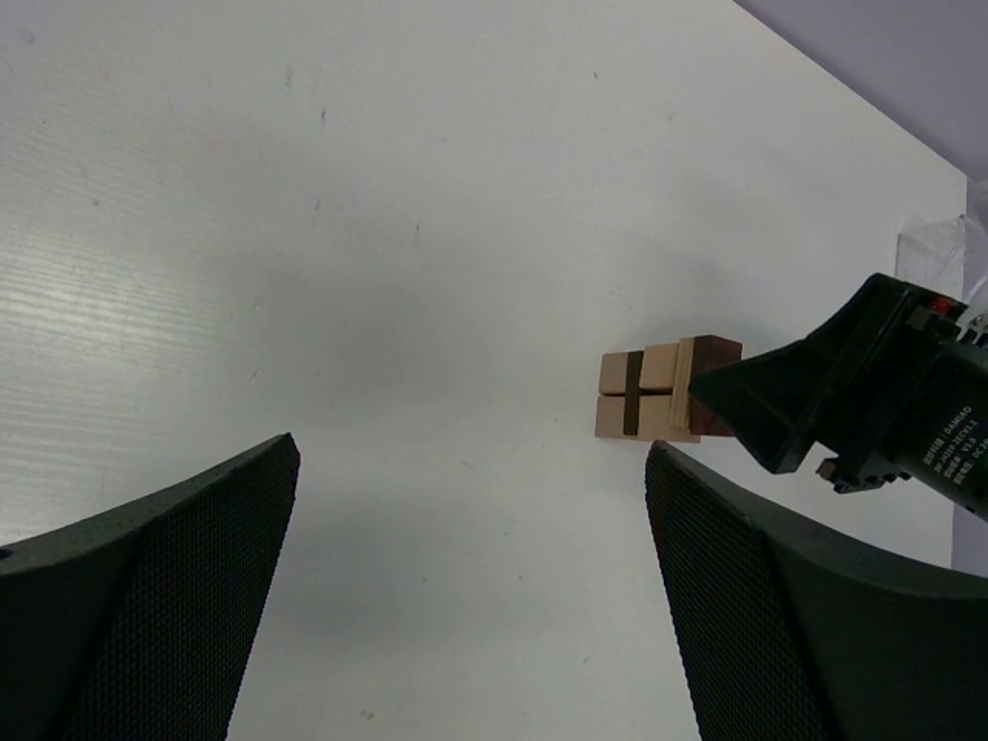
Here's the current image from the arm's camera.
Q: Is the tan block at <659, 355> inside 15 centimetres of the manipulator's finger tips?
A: No.
